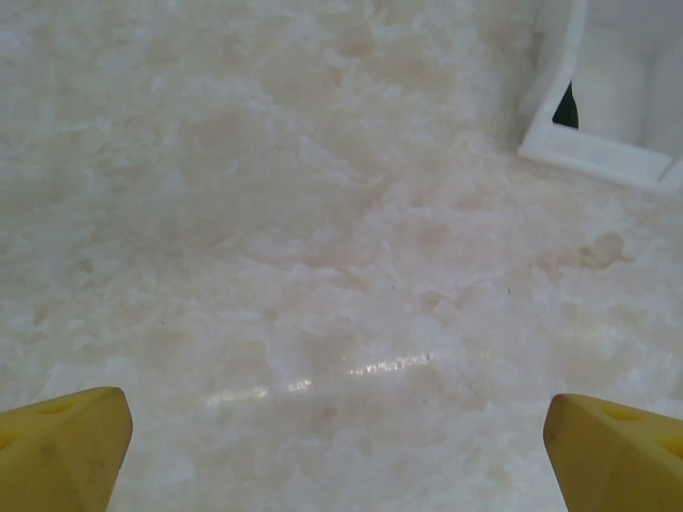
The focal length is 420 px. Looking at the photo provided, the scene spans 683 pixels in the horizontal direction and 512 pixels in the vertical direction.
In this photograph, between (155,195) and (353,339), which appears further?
(155,195)

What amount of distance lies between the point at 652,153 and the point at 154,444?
0.415 metres

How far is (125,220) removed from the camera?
332mm

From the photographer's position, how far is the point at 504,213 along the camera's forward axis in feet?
1.117

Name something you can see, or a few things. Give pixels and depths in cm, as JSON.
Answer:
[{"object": "bin", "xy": [598, 160], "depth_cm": 31.6}]

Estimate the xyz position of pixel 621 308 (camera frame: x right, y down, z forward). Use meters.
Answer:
(0.223, 0.038, 0.323)

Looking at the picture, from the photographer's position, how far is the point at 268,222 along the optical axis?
0.334 meters

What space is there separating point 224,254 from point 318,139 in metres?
0.124

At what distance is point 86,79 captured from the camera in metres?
0.363

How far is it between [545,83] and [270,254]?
24.3 centimetres

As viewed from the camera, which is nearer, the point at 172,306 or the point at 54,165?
the point at 172,306

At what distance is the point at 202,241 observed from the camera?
329 millimetres

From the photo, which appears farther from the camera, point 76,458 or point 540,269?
point 540,269

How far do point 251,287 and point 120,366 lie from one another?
0.111m

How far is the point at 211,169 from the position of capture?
34.5 centimetres

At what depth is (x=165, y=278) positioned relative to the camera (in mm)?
321

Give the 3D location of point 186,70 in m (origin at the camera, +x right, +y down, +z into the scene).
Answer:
(-0.131, -0.166, 0.367)

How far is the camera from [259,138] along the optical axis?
0.352 metres
